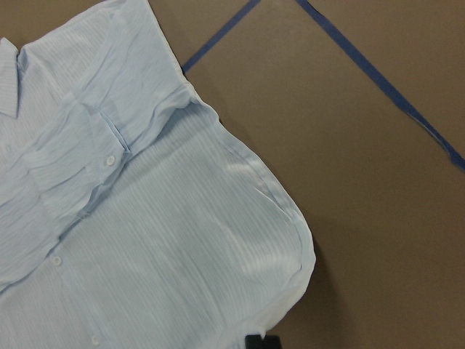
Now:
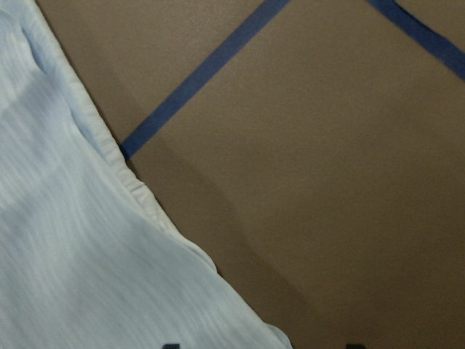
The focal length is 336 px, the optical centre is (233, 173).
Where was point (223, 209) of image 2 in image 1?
[223, 94]
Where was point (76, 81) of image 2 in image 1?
[164, 37]
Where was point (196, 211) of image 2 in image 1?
[211, 95]
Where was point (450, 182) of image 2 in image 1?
[317, 80]
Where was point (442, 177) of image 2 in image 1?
[314, 78]
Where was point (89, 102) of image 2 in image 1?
[169, 46]
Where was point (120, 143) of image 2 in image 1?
[181, 66]
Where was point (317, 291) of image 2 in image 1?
[258, 127]
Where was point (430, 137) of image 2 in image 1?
[312, 61]
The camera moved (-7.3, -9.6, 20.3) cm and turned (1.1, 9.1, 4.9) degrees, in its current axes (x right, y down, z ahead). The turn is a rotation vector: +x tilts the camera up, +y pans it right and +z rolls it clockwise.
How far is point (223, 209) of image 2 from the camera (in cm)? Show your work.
Match in image 1: (223, 94)
Lens distortion: small
Corrected for the turn = (223, 94) rotated by (-1.1, -9.1, -4.9) degrees = (162, 103)
Parallax in y = 103 - 209 = -106 px
Pixels from centre = 103 - 173 = -70 px
Depth = (focal length * move down - pixels from centre * move ahead) / parallax = (336 * (-9.6) - (-70) * 20.3) / (-106) = (-3225.6 - (-1421)) / (-106) = -1804.6 / (-106) = 17.0 cm
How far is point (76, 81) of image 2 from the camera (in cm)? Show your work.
Match in image 1: (164, 37)
Lens distortion: small
Corrected for the turn = (164, 37) rotated by (-1.1, -9.1, -4.9) degrees = (95, 47)
Parallax in y = 47 - 81 = -34 px
Pixels from centre = 47 - 173 = -126 px
Depth = (focal length * move down - pixels from centre * move ahead) / parallax = (336 * (-9.6) - (-126) * 20.3) / (-34) = (-3225.6 - (-2557.8)) / (-34) = -667.8 / (-34) = 19.6 cm
